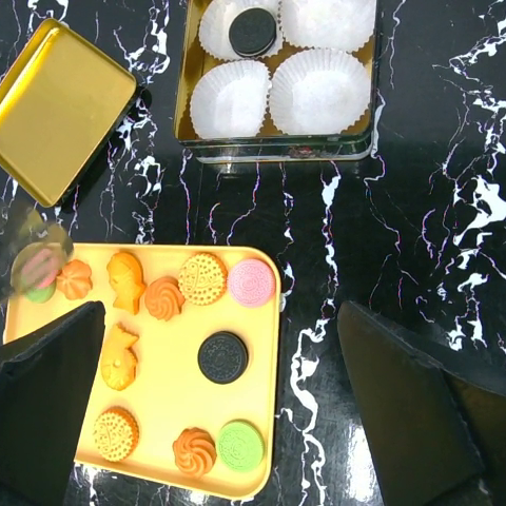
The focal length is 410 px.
Prompt: Suppose someone mistakenly exchanged the positions of the orange cookie seen at (116, 427) and the black round cookie seen at (224, 353). Would the orange cookie seen at (116, 427) end up on the left or right of the black round cookie seen at (224, 353) from this camera's view?
Response: Right.

Prompt: If the gripper pulled the orange cookie seen at (116, 427) sideways toward itself, which way would the orange cookie seen at (116, 427) slide, right or left, from the camera's view?
Response: Right.

Prompt: To centre the tray seen at (170, 397) in the next shot, should the wrist yaw right or left?
Response: Left.

Prompt: A hand reaching in from which edge of the photo is more likely to knock the tray seen at (170, 397), left or right?
Response: Left.

